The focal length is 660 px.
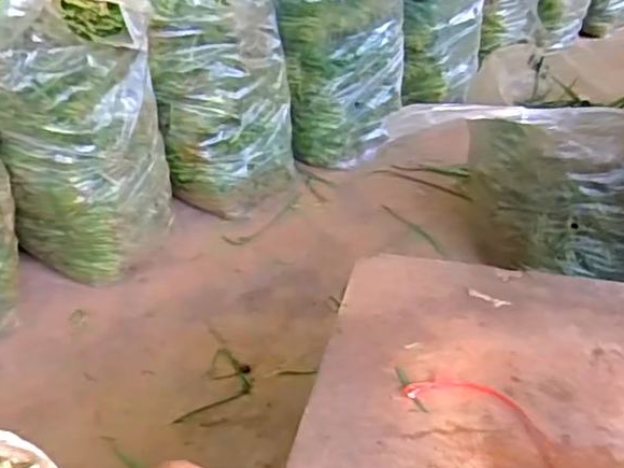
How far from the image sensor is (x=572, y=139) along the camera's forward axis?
3.503 ft

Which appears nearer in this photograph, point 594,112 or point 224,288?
point 594,112

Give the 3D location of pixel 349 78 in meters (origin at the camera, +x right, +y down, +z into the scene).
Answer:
(0.085, -0.346, 1.532)

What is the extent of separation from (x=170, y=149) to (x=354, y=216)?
41.1cm

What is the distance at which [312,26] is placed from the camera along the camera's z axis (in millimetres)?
1459

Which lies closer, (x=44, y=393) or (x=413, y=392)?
(x=413, y=392)

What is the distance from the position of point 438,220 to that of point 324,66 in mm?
426

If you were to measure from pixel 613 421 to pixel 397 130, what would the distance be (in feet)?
2.089

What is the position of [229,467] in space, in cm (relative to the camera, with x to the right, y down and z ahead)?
(-11.8, 33.5, 93.1)

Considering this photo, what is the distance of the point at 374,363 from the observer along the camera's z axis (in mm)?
624

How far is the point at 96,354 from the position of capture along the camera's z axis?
1.140 meters

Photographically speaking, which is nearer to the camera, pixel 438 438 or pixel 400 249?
pixel 438 438

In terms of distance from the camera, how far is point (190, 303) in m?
1.231

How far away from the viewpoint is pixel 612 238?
109.2cm

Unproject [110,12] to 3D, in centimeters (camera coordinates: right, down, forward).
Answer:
(-32.1, -35.1, 111.5)

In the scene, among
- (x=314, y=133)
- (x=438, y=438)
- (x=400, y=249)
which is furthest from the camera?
(x=314, y=133)

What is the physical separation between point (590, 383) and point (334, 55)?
3.504 ft

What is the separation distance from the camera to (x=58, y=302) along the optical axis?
4.177 ft

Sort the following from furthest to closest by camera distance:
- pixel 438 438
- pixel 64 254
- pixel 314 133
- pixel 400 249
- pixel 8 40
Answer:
pixel 314 133 → pixel 400 249 → pixel 64 254 → pixel 8 40 → pixel 438 438

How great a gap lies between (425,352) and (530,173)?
22.63 inches

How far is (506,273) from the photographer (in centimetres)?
74.0

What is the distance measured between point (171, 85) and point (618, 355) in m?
0.973

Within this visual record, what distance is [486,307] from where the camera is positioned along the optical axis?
687 mm
